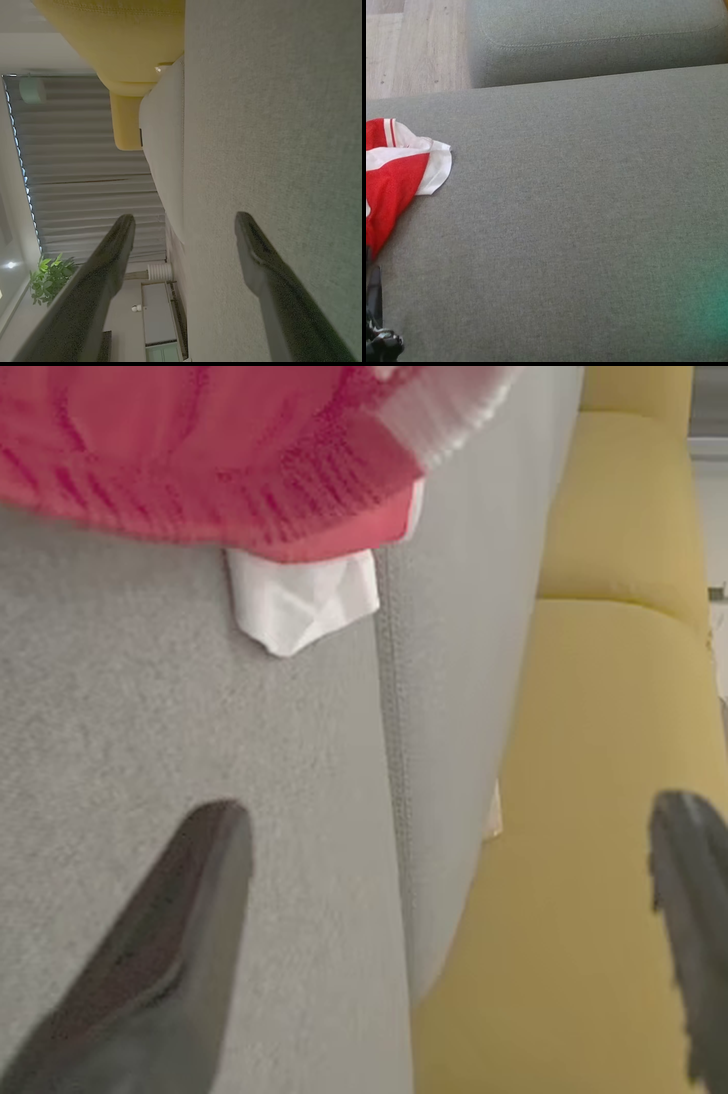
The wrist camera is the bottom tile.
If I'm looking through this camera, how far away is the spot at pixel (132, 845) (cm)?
20.9
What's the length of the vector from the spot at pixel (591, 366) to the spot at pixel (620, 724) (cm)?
175.2
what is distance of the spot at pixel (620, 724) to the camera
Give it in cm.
142.8
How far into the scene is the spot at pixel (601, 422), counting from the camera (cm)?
270.4
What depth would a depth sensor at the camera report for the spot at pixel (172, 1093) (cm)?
8.1
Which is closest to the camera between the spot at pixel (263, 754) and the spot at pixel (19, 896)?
spot at pixel (19, 896)
